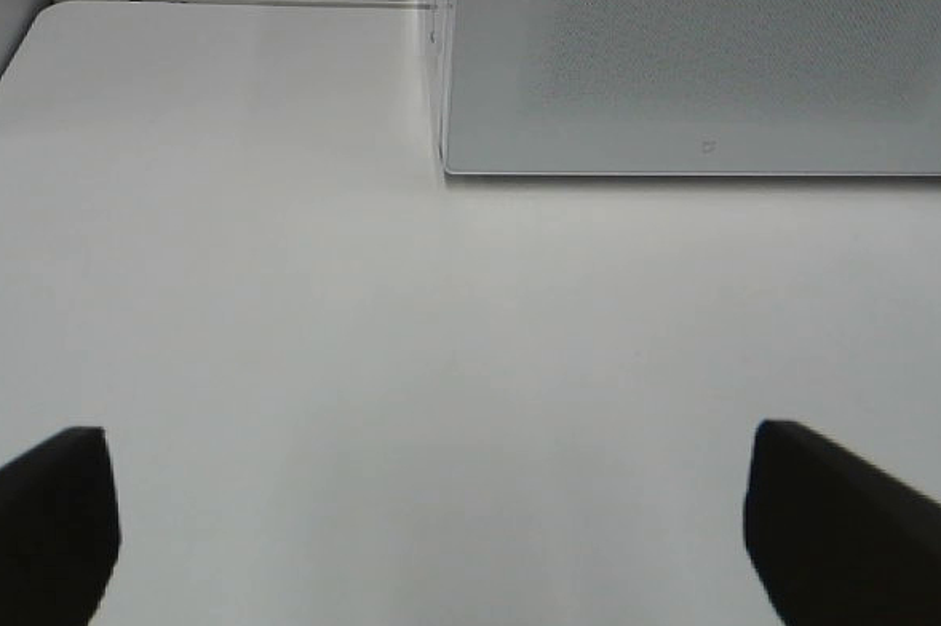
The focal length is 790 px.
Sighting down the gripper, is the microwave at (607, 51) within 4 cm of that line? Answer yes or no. no
